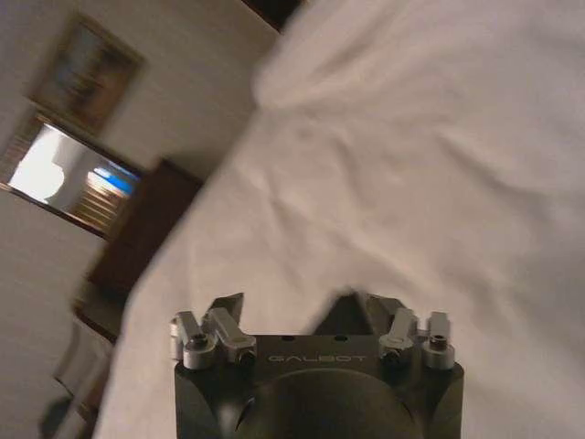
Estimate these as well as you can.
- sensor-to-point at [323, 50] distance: 0.81 m
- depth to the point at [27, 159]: 2.91 m
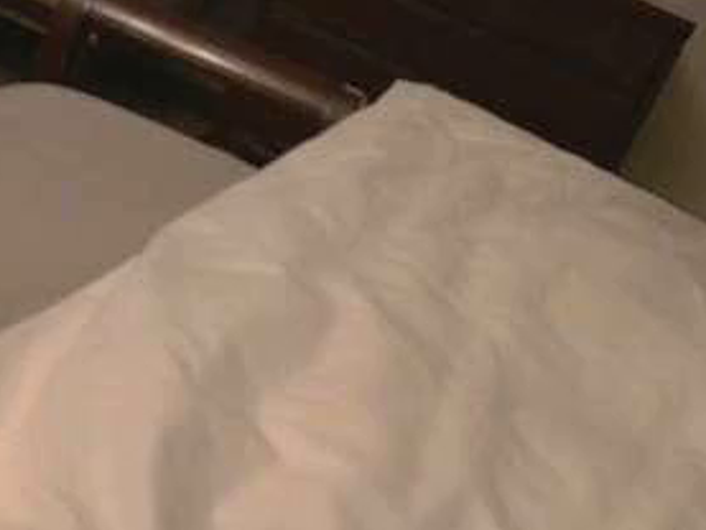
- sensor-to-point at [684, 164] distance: 3.34 m
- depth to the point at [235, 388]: 0.46 m
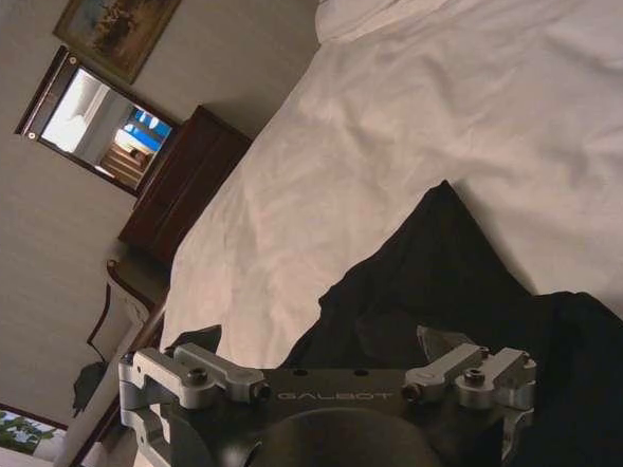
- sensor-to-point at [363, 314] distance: 0.39 m
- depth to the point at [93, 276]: 3.45 m
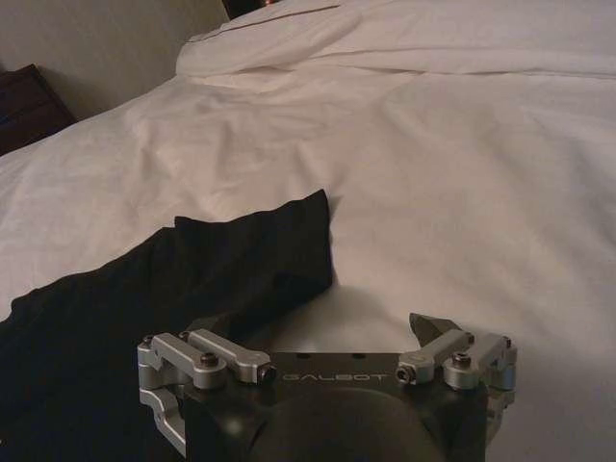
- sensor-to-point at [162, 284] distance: 0.33 m
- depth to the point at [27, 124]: 2.43 m
